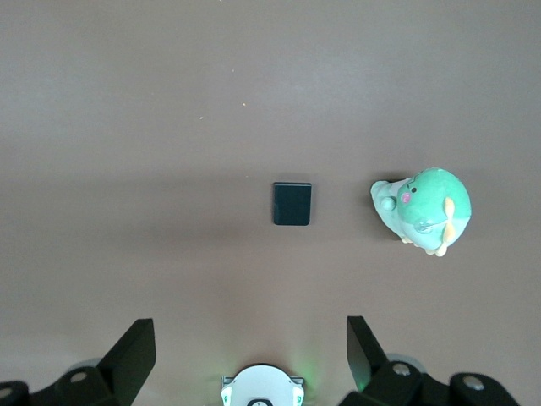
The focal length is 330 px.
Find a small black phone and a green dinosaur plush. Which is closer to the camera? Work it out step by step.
Small black phone: at (292, 204), depth: about 63.4 cm
Green dinosaur plush: at (423, 211), depth: about 47.1 cm
Compare the depths: 47.1 < 63.4
Closer to the camera: green dinosaur plush
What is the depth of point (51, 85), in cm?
59.7
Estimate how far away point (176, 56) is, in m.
0.58
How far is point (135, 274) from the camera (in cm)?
68.6
